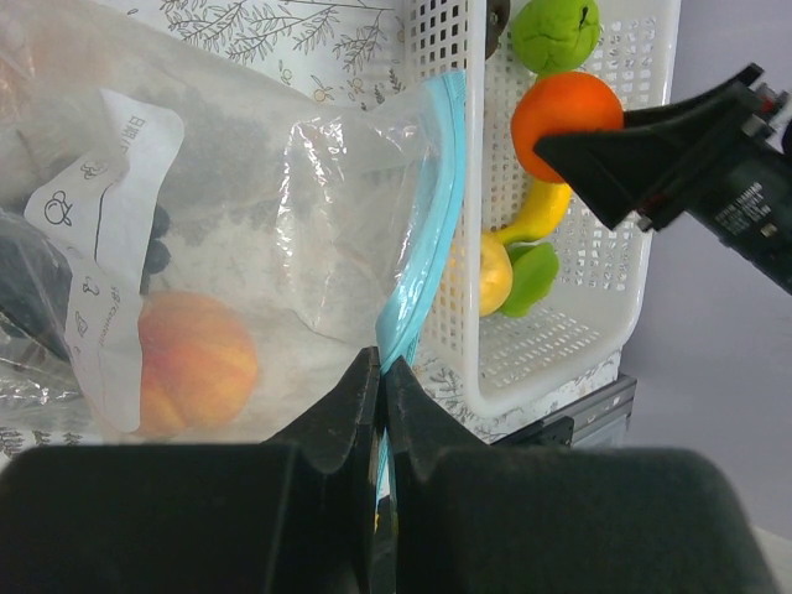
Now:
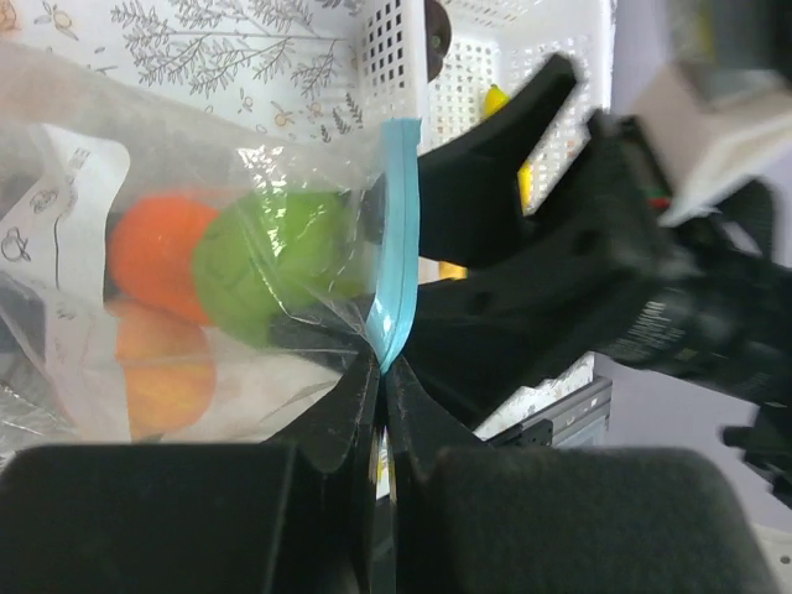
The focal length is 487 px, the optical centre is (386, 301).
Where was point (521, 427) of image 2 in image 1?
[542, 424]
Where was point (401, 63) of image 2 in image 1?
[455, 41]
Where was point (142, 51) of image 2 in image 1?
[178, 14]
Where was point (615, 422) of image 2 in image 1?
[636, 421]
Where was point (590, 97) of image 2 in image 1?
[650, 85]
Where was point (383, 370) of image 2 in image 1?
on the gripper
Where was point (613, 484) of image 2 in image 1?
on the gripper
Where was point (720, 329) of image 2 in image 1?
moved
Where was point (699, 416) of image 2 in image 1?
[726, 424]
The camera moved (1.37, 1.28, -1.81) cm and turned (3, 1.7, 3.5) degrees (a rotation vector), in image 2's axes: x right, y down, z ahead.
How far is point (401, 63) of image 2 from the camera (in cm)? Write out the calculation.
Same point in image 1: (455, 41)
Lens distortion: small
Without the rotation = (455, 41) rotated by (-3, -1.7, -3.5) degrees = (424, 71)
Shift in x = 424 - 401 = 23 px
Pixels from centre = 424 - 386 = 38 px
Depth = (focal length * move right - pixels from centre * move ahead) / shift = (487 * 1.37 - 38 * (-1.81)) / 23 = (667.19 - (-68.78)) / 23 = 735.97 / 23 = 32.0 cm
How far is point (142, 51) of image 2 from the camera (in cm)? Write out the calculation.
Same point in image 1: (178, 14)
Lens distortion: small
Without the rotation = (178, 14) rotated by (-3, -1.7, -3.5) degrees = (151, 57)
Shift in x = 151 - 142 = 9 px, too small to triangulate
Depth: about 28.7 cm
